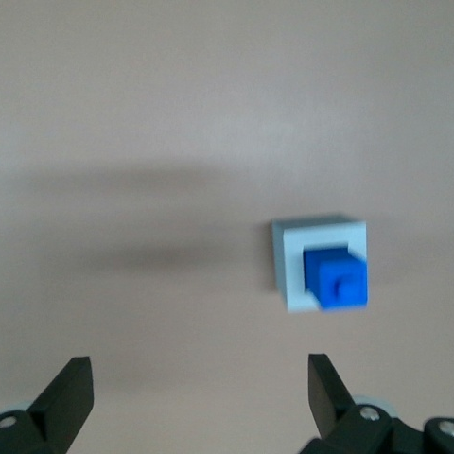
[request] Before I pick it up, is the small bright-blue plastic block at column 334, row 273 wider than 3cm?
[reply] yes
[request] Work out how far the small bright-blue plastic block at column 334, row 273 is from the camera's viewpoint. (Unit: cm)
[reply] 35cm
